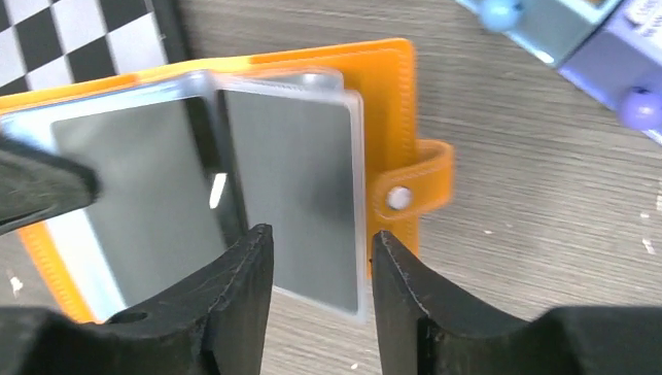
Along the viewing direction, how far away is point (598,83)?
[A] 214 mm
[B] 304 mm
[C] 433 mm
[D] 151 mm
[A]
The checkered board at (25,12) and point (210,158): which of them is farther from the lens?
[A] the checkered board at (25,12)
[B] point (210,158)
[A]
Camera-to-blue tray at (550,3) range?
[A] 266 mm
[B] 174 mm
[B]
